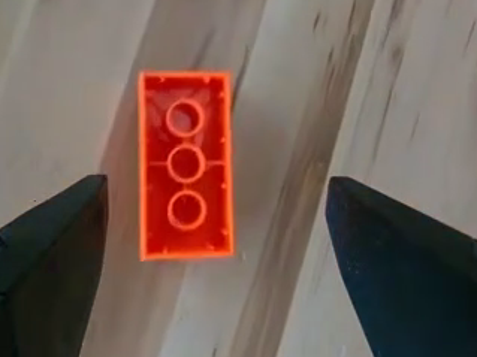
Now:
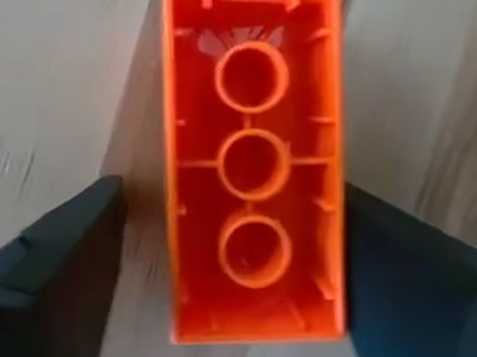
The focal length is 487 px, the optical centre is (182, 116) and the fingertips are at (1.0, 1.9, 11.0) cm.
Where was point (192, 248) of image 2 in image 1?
[153, 208]
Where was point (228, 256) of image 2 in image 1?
[172, 212]
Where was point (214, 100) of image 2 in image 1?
[166, 126]
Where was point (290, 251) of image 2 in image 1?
[205, 210]
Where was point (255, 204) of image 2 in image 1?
[187, 184]
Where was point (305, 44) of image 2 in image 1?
[214, 100]
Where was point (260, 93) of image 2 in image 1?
[190, 126]
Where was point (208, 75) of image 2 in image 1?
[162, 116]
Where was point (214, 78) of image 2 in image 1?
[165, 118]
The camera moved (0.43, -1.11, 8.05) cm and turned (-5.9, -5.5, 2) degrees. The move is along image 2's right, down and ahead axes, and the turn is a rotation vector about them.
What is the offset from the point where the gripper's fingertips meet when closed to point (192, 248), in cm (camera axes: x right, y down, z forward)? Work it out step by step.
Match in image 1: (153, 208)
Lens distortion: small
Corrected for the turn = (153, 208) rotated by (5.9, 5.5, -2) degrees = (202, 157)
Parallax in y = 157 - 248 = -91 px
Pixels from centre = 157 - 116 = 41 px
Depth = (focal length * move down - pixels from centre * move ahead) / parallax = (487 * (-1.11) - 41 * 8.05) / (-91) = (-540.57 - 330.05) / (-91) = -870.62 / (-91) = 9.6 cm
Right of the camera = (x - centre x) * depth / focal length = (192 - 182) * 9.6 / 487 = 0.2 cm
Down from the camera = (y - centre y) * depth / focal length = (248 - 116) * 9.6 / 487 = 2.6 cm
Offset = (right, down, depth) - fingertips = (0.2, 2.6, 9.6) - (1.0, 1.9, 11.0) = (-0.8, 0.7, -1.4) cm
Would closing now pinch that exact spot? yes
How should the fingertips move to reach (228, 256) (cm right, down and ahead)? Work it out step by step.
Match in image 1: (172, 212)
Lens distortion: small
Corrected for the turn = (172, 212) rotated by (5.9, 5.5, -2) degrees = (221, 160)
Parallax in y = 160 - 256 = -96 px
Pixels from centre = 160 - 116 = 44 px
Depth = (focal length * move down - pixels from centre * move ahead) / parallax = (487 * (-1.11) - 44 * 8.05) / (-96) = (-540.57 - 354.2) / (-96) = -894.77 / (-96) = 9.3 cm
Right of the camera = (x - centre x) * depth / focal length = (228 - 182) * 9.3 / 487 = 0.9 cm
Down from the camera = (y - centre y) * depth / focal length = (256 - 116) * 9.3 / 487 = 2.7 cm
Offset = (right, down, depth) - fingertips = (0.9, 2.7, 9.3) - (1.0, 1.9, 11.0) = (-0.1, 0.8, -1.7) cm
Would closing now pinch that exact spot? yes
